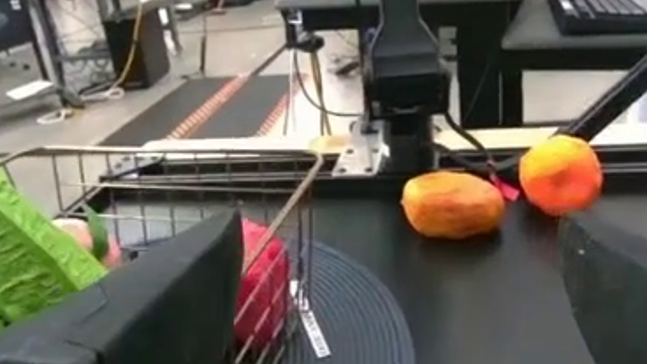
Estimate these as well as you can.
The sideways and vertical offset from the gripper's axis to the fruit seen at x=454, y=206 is 3 inches to the right and 7 inches down.
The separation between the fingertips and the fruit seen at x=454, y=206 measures 16 inches.
